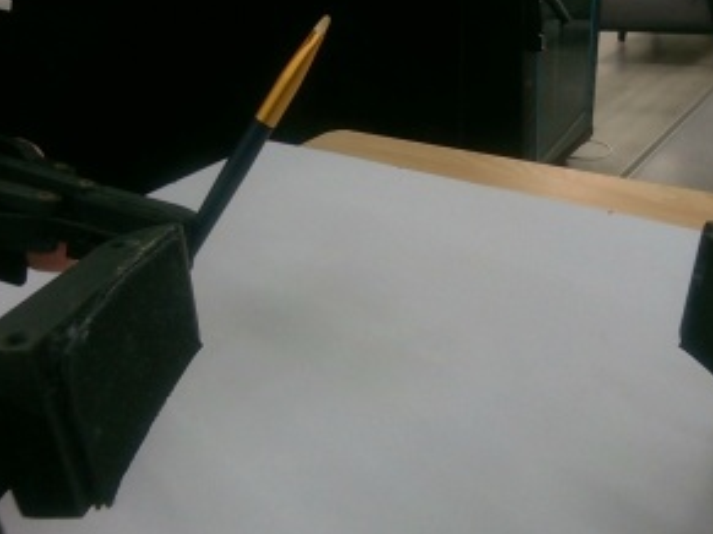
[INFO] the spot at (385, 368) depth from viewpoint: 29 centimeters
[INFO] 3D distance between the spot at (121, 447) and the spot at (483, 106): 149 centimeters
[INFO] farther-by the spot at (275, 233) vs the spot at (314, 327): 11 centimeters
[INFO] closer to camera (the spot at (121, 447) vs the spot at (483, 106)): the spot at (121, 447)
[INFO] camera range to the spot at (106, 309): 7 centimeters
